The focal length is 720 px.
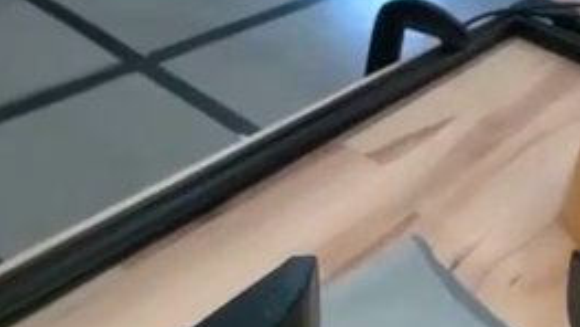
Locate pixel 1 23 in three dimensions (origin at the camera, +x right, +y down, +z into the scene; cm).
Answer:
(-98.3, -48.2, 258.2)

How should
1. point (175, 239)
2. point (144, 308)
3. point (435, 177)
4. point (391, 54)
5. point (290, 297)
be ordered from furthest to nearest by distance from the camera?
point (391, 54) > point (435, 177) > point (175, 239) > point (144, 308) > point (290, 297)

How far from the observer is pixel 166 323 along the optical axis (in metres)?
0.416

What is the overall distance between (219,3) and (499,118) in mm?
2371

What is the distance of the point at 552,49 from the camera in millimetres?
741

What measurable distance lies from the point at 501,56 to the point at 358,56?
1.905 metres

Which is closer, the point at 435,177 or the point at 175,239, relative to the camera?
the point at 175,239

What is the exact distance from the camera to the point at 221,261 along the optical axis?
45.8cm

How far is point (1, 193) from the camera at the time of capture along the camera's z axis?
185.8cm

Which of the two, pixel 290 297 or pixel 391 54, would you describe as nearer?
pixel 290 297

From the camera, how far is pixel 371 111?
60.7cm

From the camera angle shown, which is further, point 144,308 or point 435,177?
point 435,177

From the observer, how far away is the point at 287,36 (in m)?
2.691

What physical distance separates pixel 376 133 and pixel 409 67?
10.8 centimetres

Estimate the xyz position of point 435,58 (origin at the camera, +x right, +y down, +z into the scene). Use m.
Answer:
(0.141, -0.101, 0.677)

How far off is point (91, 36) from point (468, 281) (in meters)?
2.309

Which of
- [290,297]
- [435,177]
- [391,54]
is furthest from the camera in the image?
[391,54]

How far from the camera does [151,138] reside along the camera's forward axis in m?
2.090

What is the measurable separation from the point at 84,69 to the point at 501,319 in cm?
213.3

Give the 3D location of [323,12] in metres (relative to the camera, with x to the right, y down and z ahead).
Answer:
(0.140, -0.606, 2.878)

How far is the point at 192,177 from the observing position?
1.640 ft

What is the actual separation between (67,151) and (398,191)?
1.632 meters

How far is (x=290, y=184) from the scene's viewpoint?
1.722 feet
